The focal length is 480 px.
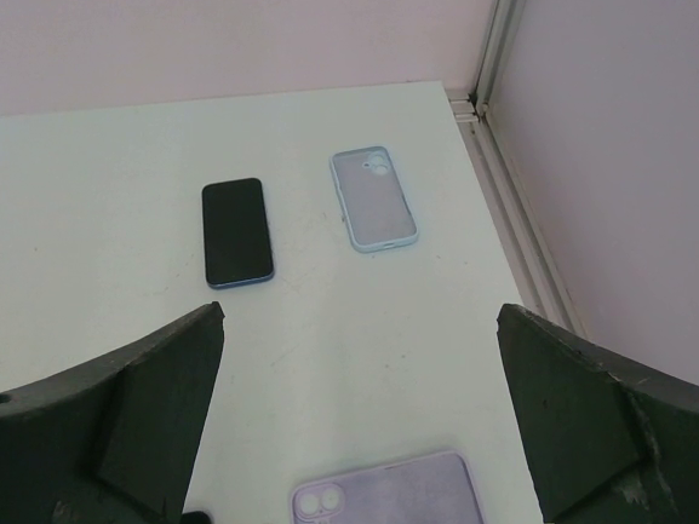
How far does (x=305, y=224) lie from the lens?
1.768 ft

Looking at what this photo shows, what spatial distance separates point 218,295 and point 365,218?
181 mm

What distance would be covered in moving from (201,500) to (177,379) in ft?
1.071

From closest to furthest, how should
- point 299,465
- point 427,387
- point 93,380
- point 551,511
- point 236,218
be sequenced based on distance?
point 93,380 → point 551,511 → point 299,465 → point 427,387 → point 236,218

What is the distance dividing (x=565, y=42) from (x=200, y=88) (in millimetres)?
463

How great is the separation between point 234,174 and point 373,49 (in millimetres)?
257

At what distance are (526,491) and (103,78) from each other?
678 millimetres

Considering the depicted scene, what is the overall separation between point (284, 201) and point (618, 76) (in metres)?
0.362

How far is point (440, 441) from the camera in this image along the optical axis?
0.406 m

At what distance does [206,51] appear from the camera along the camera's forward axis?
2.005 ft

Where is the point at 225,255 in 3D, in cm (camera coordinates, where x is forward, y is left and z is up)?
(50.9, 13.1, 0.6)

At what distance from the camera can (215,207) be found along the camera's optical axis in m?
0.547

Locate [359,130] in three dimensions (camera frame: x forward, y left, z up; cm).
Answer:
(62.5, -1.3, 17.4)

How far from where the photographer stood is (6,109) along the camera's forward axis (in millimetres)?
642

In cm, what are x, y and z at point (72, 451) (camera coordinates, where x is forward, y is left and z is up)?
(7.5, 4.3, -3.0)

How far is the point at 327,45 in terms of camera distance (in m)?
0.626

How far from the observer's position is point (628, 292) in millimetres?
434

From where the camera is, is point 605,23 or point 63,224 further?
point 63,224

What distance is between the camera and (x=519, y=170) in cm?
61.7

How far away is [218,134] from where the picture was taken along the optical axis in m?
0.623

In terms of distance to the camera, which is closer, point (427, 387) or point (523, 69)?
point (427, 387)

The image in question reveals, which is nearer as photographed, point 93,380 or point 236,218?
point 93,380

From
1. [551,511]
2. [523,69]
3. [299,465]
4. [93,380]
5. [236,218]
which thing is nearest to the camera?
[93,380]
